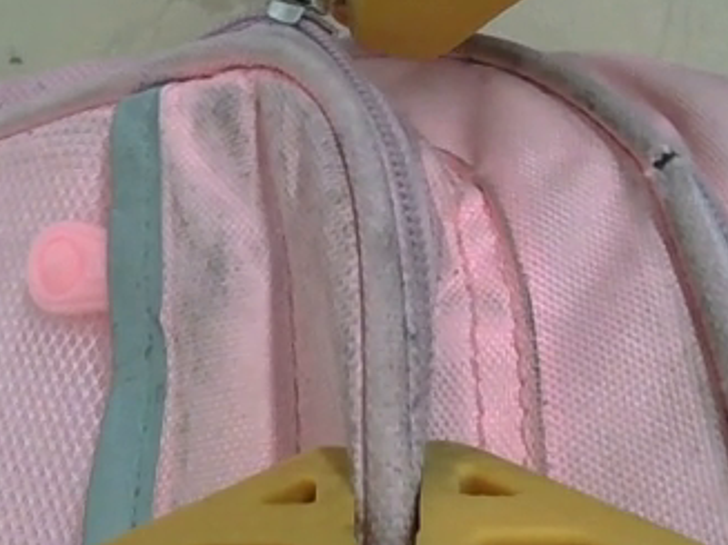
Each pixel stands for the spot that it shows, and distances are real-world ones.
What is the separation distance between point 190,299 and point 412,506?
0.061m

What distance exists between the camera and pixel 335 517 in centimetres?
7.8

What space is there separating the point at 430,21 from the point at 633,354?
0.055 m

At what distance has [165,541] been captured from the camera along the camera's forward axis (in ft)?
0.247

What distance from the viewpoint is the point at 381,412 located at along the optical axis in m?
0.084

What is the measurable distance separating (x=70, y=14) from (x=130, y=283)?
0.328 metres

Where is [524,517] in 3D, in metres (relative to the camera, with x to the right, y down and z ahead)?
(0.014, 0.021, 0.077)

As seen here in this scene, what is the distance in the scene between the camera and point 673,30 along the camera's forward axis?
1.003ft

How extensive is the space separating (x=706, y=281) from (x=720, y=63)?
20.4cm

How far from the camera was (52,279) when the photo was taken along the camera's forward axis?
0.461ft

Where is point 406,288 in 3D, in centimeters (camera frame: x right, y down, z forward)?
(0.4, 0.1, 9.1)

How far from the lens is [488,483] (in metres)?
0.085

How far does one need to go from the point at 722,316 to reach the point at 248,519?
7.0 centimetres

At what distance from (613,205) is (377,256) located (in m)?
0.053

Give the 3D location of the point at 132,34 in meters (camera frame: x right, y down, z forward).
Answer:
(-0.107, -0.110, 0.395)

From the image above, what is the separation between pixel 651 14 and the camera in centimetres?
31.2

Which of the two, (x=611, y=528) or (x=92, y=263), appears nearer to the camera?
(x=611, y=528)

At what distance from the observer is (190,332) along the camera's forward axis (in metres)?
0.130

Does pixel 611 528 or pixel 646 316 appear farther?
pixel 646 316

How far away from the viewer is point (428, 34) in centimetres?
12.9
